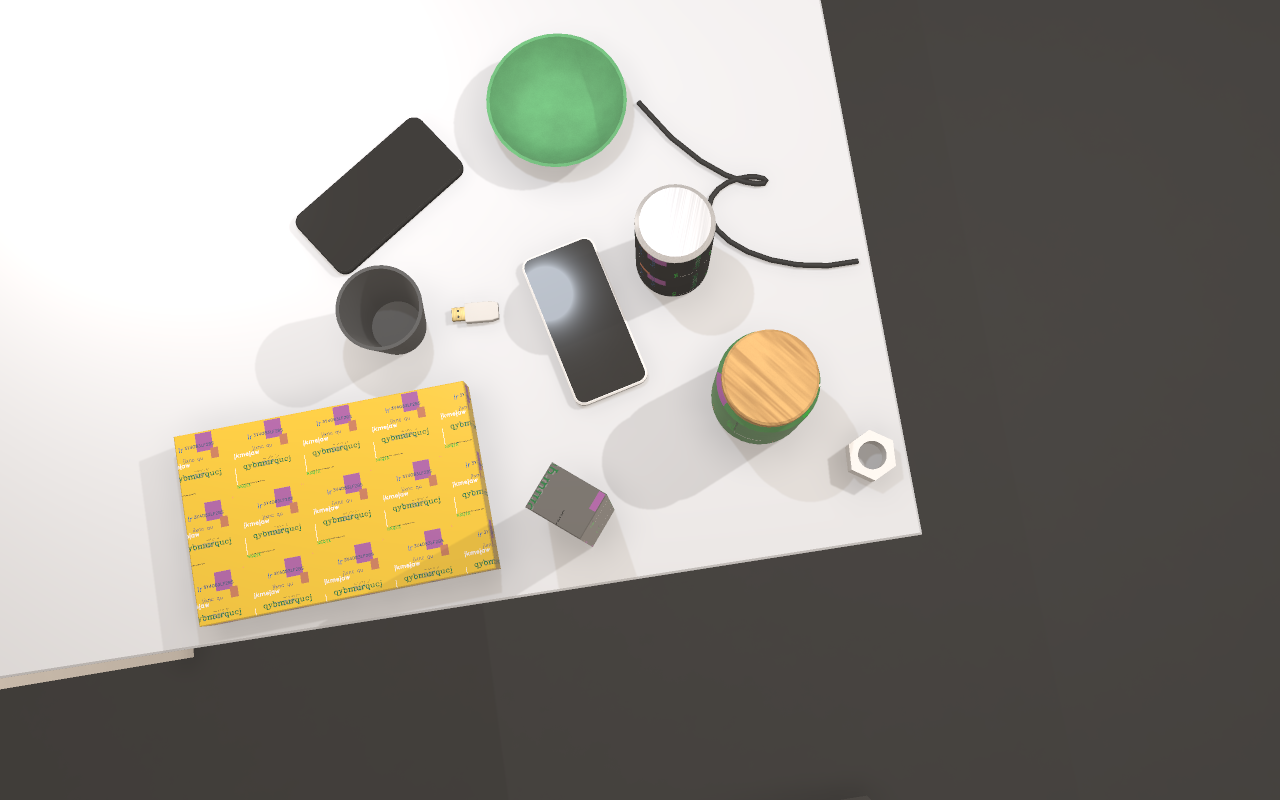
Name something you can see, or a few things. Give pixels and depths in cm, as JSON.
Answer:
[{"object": "phone", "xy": [584, 321], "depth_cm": 105.3}, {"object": "box", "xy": [335, 503], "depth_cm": 100.3}]

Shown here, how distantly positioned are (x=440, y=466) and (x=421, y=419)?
44mm

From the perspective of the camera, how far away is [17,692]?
5.456ft

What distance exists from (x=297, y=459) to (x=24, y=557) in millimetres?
262

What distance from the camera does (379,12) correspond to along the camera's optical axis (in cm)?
110.8

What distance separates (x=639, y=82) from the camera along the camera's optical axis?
1095 mm

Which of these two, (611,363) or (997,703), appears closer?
(611,363)

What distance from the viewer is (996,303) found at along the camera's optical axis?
173.6 cm

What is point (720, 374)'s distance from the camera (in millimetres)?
959

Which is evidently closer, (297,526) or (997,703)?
(297,526)

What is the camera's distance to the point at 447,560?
3.265 feet

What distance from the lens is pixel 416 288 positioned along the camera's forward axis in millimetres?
989

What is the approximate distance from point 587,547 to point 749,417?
199mm

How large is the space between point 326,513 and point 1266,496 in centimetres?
135.4

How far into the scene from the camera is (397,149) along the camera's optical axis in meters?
1.079

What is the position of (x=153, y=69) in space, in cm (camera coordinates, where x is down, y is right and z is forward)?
(-30.9, -45.5, 110.1)

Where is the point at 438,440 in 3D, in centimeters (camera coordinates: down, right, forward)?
(3.5, -17.3, 101.1)

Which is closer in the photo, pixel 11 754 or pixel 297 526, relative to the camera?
pixel 297 526
